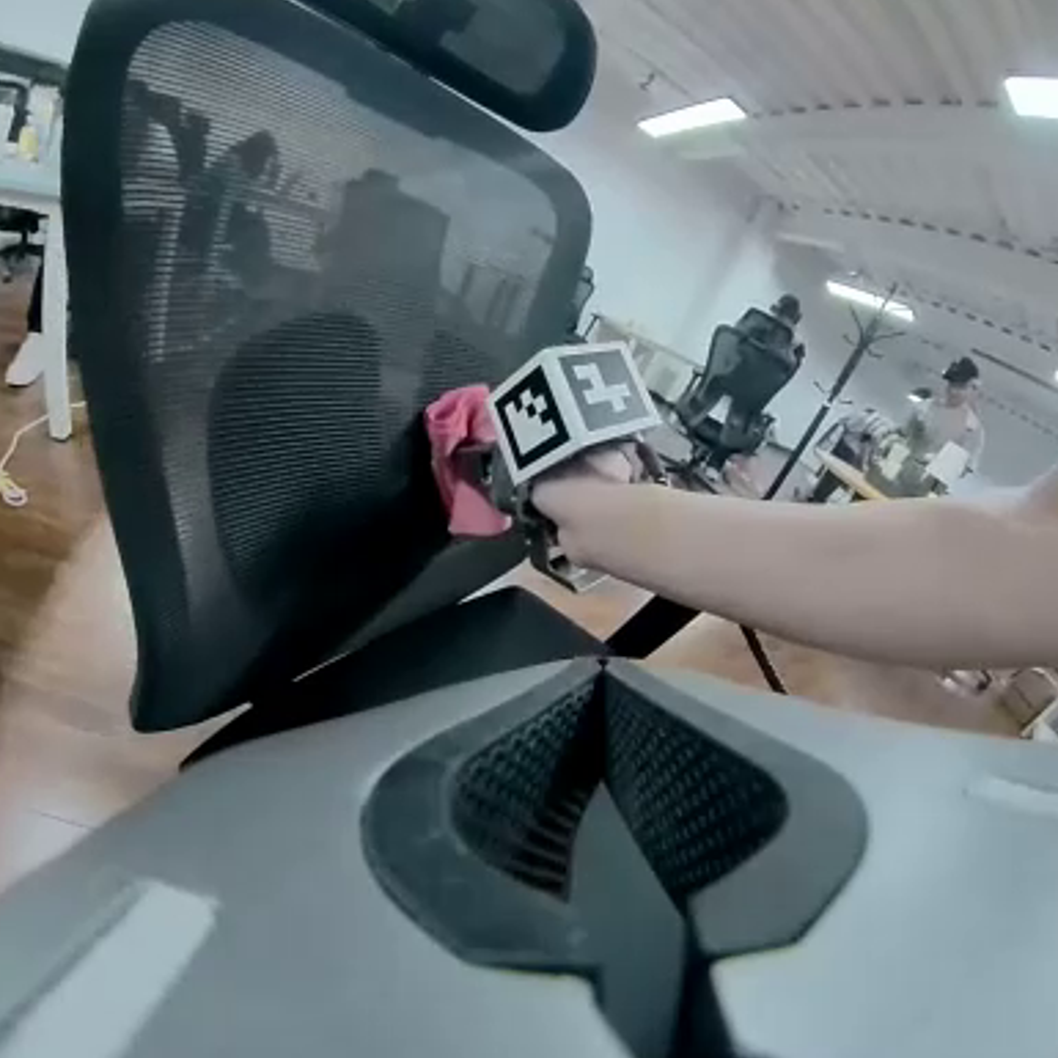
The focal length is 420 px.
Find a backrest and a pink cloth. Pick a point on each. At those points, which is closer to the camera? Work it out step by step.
Backrest: pixel (309, 243), depth ≈ 22.2 cm
Pink cloth: pixel (463, 430), depth ≈ 35.0 cm
Depths: 22.2 < 35.0
Answer: backrest
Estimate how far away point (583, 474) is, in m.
0.264
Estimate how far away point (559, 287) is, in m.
0.437
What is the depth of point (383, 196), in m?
0.256
